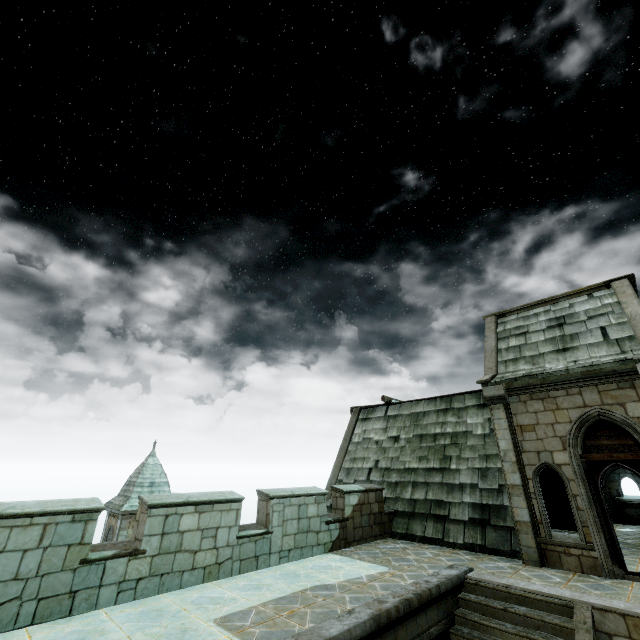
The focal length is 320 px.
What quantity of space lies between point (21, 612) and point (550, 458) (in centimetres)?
1193

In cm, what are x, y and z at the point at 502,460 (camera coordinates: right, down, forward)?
(552, 425, 969)

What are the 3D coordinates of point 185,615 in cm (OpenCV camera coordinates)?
(-235, 517, 559)

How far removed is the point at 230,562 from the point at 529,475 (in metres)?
8.41

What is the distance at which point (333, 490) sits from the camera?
37.0 ft

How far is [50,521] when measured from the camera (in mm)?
5699

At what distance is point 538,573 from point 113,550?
32.0 ft

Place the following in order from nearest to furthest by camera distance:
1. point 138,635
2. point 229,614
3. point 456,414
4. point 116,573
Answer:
1. point 138,635
2. point 229,614
3. point 116,573
4. point 456,414

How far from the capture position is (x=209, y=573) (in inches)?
286

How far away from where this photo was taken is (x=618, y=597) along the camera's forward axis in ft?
21.1

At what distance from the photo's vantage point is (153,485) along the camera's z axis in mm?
33406

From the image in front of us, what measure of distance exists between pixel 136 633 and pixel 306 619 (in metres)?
2.68

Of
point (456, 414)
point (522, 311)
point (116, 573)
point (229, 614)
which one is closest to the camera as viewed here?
point (229, 614)

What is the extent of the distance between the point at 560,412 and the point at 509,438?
5.16 feet

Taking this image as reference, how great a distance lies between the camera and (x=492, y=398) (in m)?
10.2

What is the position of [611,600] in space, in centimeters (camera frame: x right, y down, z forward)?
(568, 547, 624)

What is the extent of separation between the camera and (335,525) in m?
10.2

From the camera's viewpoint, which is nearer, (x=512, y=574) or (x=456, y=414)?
(x=512, y=574)

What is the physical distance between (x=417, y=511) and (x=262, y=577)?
22.2 feet

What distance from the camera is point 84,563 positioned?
5840mm

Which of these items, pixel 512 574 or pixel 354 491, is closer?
pixel 512 574

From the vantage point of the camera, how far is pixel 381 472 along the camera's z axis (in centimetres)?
1433
